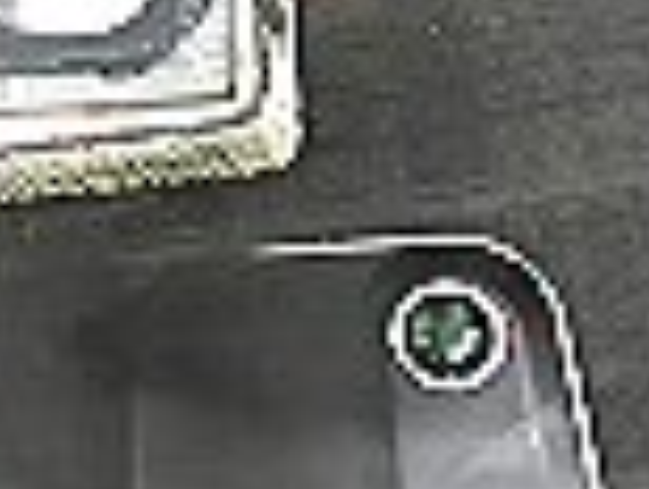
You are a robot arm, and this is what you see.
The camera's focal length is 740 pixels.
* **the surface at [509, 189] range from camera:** 67.6 centimeters
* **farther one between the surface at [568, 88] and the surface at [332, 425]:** the surface at [568, 88]
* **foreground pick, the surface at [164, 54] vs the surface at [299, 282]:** the surface at [299, 282]
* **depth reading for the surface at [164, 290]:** 42.5 centimeters
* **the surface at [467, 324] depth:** 38.0 centimeters
